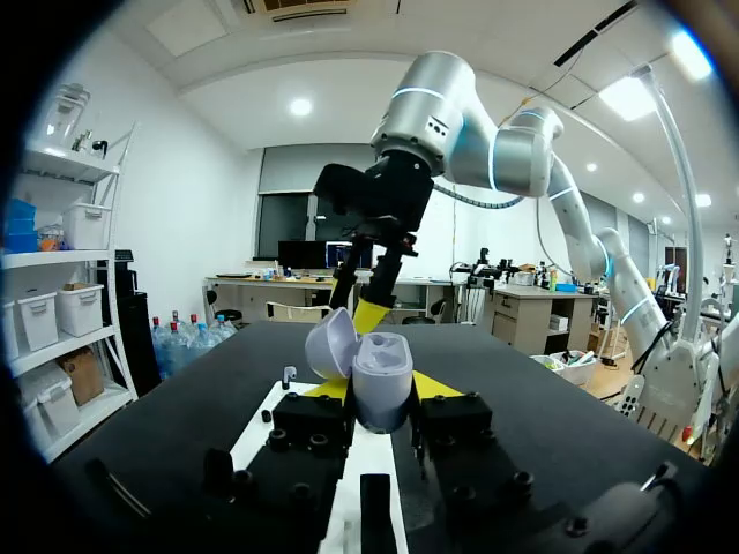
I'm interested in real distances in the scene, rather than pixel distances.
Distance between the spot at [493, 329] and the spot at [447, 268] please They're about 3 ft apart.
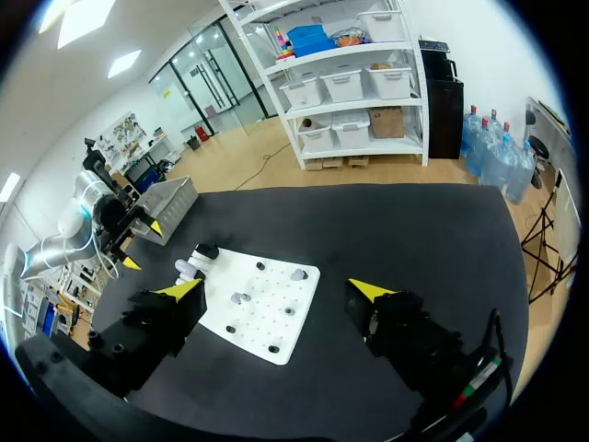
Distance between the board near [277, 346] and the spot at [291, 129] please They're about 5 ft apart.
